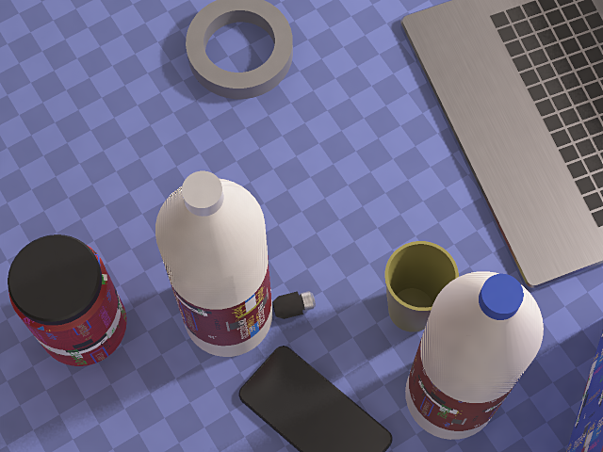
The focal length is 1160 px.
[request] Depth reading at the jar located at (67, 299)? (in centimetres) Roughly is fine. Spell it out.
[reply] Ninety-nine centimetres.
[request] The spot at pixel (406, 120) and the bottle located at (217, 263): distance? (in centimetres) Roughly is fine. Spell it out.
[reply] Thirty-nine centimetres.
[request] The cup located at (416, 282): how much farther than the bottle located at (217, 263)? (in centimetres) Roughly is fine. Spell it out.
[reply] Twenty-four centimetres.
[request] quick q: the spot at pixel (172, 201) farther from cam than the spot at pixel (574, 203)?
[reply] No.
[request] Work out how far the jar located at (67, 299) is from the cup located at (416, 282). (in centimetres) Roughly is fine. Spell it out.
[reply] Thirty-four centimetres.
[request] Determine whether the spot at pixel (167, 286) is positioned at a distance of less than 160 centimetres from the camera.
[reply] Yes.
[request] I'd like the distance from the camera to the spot at pixel (562, 211). (in centimetres) Roughly is fine. Spell it out.
[reply] One hundred seventeen centimetres.
[request] What is the true 3D distance from the spot at pixel (172, 201) to the spot at pixel (574, 203)? (in centimetres) Roughly is fine. Spell it out.
[reply] Forty-six centimetres.
